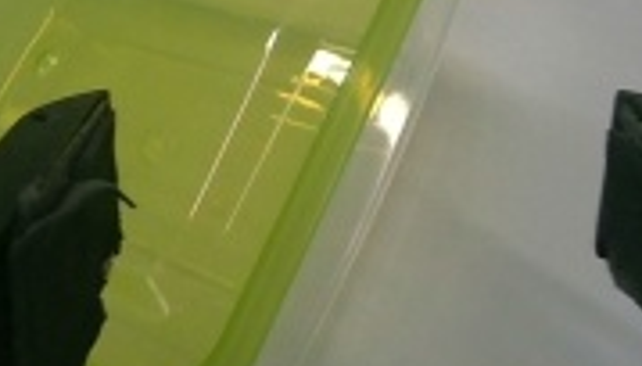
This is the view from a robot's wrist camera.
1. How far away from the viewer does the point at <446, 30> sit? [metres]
~0.182 meters.
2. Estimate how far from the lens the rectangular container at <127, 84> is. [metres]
~0.212 meters.
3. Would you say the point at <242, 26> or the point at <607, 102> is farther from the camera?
The point at <242, 26>.
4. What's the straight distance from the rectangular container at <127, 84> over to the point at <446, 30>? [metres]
~0.088 meters.
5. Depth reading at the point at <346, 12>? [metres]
~0.193 meters.
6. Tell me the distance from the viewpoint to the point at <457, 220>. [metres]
~0.164 meters.
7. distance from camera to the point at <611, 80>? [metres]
~0.163 meters.
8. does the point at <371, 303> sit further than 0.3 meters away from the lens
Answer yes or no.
No.
